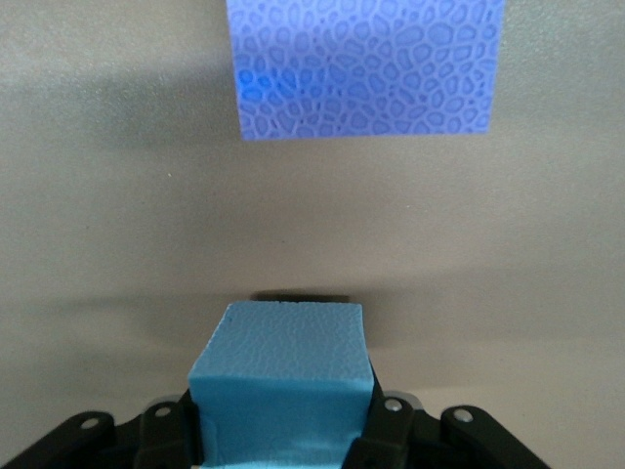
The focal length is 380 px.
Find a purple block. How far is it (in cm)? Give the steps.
Location: (366, 66)
Opposite edges: (233, 70), (495, 70)
Apparent size = 495 - 233 = 262 px
Physical size ~ 6.0 cm
Distance = focal length * physical size / apparent size = 380 * 6.0 / 262 = 8.7 cm
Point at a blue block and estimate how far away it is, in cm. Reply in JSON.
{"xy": [283, 376], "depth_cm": 11.6}
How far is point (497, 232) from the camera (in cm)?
16.0
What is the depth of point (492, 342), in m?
0.183
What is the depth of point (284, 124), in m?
0.092
